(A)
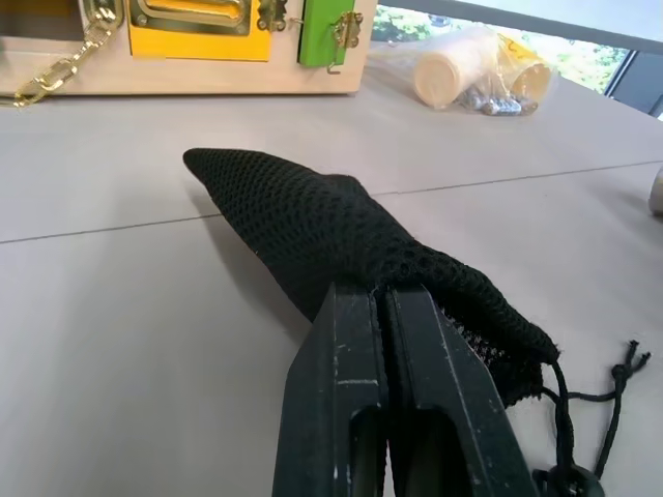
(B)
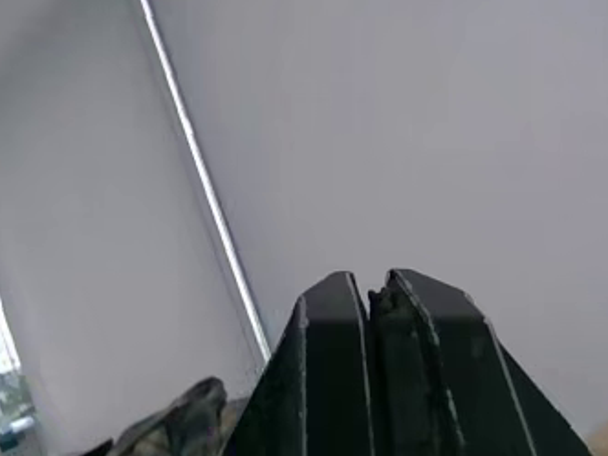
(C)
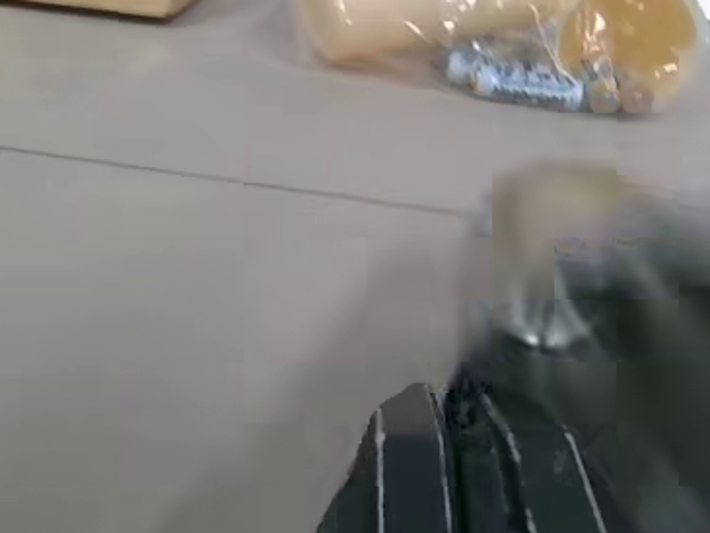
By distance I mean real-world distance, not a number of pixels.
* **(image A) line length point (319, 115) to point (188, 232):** 0.178 m
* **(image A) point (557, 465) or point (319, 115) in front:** point (557, 465)
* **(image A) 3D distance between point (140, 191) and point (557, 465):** 0.217 m
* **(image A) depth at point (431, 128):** 0.365 m
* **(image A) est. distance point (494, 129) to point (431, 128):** 0.079 m
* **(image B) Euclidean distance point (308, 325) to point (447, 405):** 0.018 m
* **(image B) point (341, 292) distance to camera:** 0.089 m
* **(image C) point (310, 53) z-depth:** 0.358 m
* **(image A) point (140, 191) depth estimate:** 0.212 m
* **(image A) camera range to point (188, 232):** 0.196 m
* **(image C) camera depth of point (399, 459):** 0.071 m
